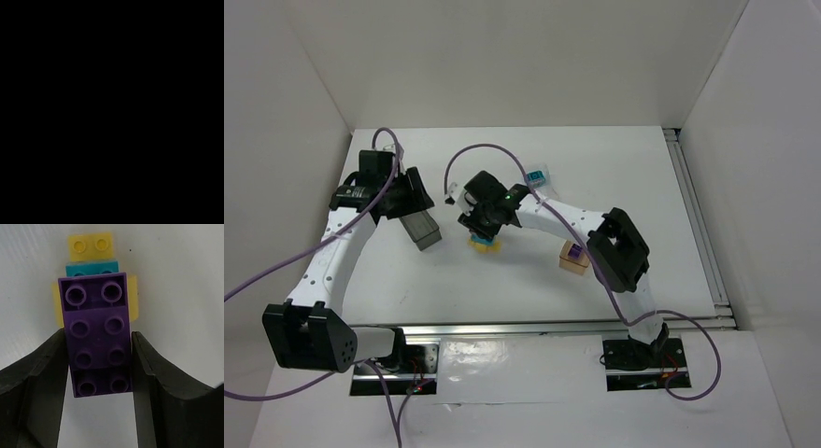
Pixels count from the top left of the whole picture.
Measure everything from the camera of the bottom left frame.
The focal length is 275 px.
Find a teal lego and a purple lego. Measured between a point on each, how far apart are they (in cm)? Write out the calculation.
Teal lego: pixel (92, 268), depth ≈ 16.2 cm
Purple lego: pixel (98, 334), depth ≈ 13.0 cm
Difference across the image ≈ 3.5 cm
Depth difference = 16.2 - 13.0 = 3.2 cm
Distance = √(difference across the image² + depth difference²) = √(3.5² + 3.2²) = 4.7 cm
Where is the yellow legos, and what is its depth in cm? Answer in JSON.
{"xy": [91, 244], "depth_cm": 19.1}
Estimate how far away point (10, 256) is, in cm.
20.2
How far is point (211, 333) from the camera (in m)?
0.231
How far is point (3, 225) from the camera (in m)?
0.196
